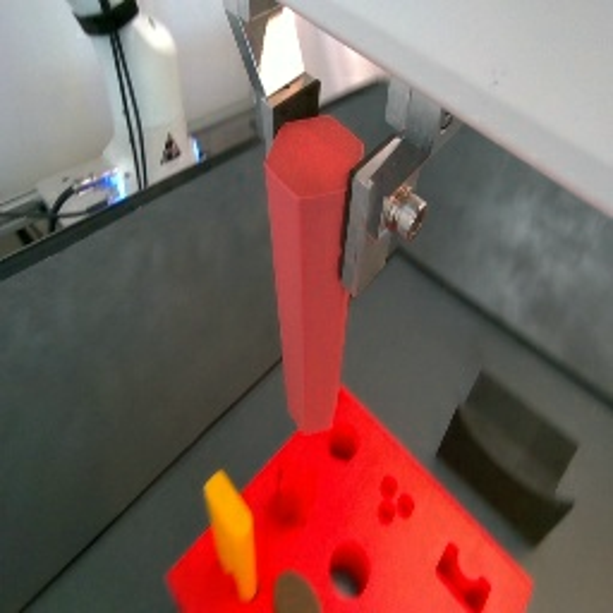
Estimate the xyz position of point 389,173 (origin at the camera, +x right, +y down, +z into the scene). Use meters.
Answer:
(0.026, -0.030, 0.109)

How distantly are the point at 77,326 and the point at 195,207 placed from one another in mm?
164

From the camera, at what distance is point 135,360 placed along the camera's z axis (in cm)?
40.4

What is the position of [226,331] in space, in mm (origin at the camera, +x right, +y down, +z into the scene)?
(-91, 21, 468)

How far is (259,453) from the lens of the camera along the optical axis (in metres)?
0.44

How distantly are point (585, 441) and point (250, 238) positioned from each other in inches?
18.62

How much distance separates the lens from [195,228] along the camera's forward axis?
452 millimetres

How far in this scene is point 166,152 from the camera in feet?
1.91

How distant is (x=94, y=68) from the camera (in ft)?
2.56

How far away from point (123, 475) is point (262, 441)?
5.99 inches

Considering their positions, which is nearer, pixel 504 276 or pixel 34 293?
pixel 34 293

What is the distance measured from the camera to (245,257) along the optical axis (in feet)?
1.60

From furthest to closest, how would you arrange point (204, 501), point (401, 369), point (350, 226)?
point (401, 369), point (204, 501), point (350, 226)

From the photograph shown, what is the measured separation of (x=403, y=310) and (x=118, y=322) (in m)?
0.41

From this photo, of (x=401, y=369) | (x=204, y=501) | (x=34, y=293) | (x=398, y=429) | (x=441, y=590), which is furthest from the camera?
(x=401, y=369)

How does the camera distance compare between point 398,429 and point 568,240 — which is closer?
point 398,429

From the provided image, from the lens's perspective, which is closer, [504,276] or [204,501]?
[204,501]

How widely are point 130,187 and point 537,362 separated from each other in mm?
647

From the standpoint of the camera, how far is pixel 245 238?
49.1 cm

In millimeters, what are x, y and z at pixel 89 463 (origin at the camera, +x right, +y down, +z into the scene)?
(-210, 116, 373)

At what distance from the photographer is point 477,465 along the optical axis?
41.0 cm

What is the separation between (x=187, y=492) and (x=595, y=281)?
58.4cm

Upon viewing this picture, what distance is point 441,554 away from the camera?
0.34 m
